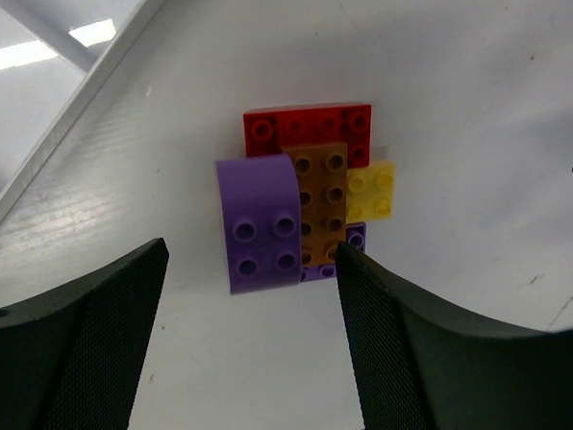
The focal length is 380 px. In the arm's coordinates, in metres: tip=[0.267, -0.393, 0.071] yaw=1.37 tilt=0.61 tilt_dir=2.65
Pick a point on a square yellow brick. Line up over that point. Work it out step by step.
Square yellow brick: pixel (368, 184)
Going straight down, the gripper lands at: (247, 242)
Offset right in the picture ≈ 0.069 m
Offset up in the picture ≈ 0.012 m
Picture right, in the arm's axes = (cos(yaw), sin(yaw)) = (cos(1.37), sin(1.37)) = (0.199, 0.980)
Picture up, in the arm's axes = (-sin(yaw), cos(yaw)) = (-0.980, 0.199)
Move = offset right · picture right + offset up · picture up = 0.069 · (0.199, 0.980) + 0.012 · (-0.980, 0.199) = (0.002, 0.070) m
Goal = tip + move = (0.267, -0.393) + (0.002, 0.070) = (0.269, -0.323) m
Length of the move = √(0.002² + 0.070²) = 0.070 m
Already lined up (within 0.02 m)? 0.070 ≥ 0.02, so no
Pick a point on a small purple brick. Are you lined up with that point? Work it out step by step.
Small purple brick: pixel (356, 232)
Going straight down, the gripper lands at: (247, 242)
Offset right in the picture ≈ 0.065 m
Offset up in the picture ≈ -0.014 m (measured in the arm's xy plane; from this camera angle, the point appears above the landing spot)
Picture right, in the arm's axes = (cos(yaw), sin(yaw)) = (cos(1.37), sin(1.37)) = (0.199, 0.980)
Picture up, in the arm's axes = (-sin(yaw), cos(yaw)) = (-0.980, 0.199)
Move = offset right · picture right + offset up · picture up = 0.065 · (0.199, 0.980) + (-0.014) · (-0.980, 0.199) = (0.027, 0.061) m
Goal = tip + move = (0.267, -0.393) + (0.027, 0.061) = (0.294, -0.332) m
Length of the move = √(0.027² + 0.061²) = 0.067 m
Lined up (within 0.02 m)? 0.067 ≥ 0.02, so no
